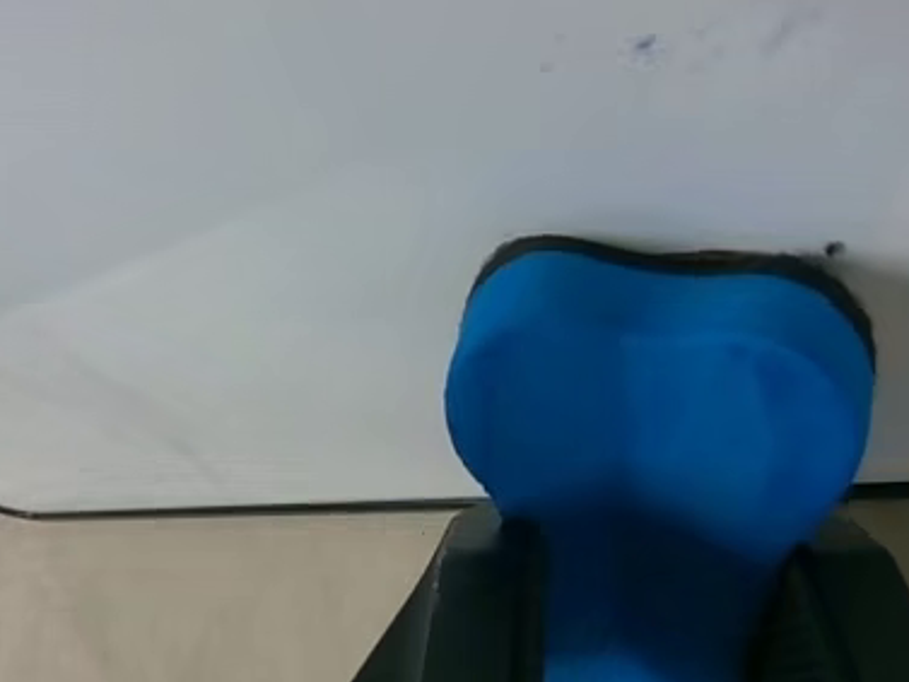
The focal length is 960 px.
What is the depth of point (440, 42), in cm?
6.1
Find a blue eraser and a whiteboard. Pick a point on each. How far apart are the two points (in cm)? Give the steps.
Blue eraser: at (666, 408), depth ~ 7.5 cm
Whiteboard: at (162, 136), depth ~ 7.4 cm
Gap across the image ~ 4.5 cm
Depth gap = 7.5 - 7.4 = 0.1 cm
Straight-line distance = sqrt(gap across the image**2 + depth gap**2) = sqrt(4.5**2 + 0.1**2) = 4.5 cm
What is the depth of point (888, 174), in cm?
6.5
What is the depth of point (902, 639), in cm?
6.9
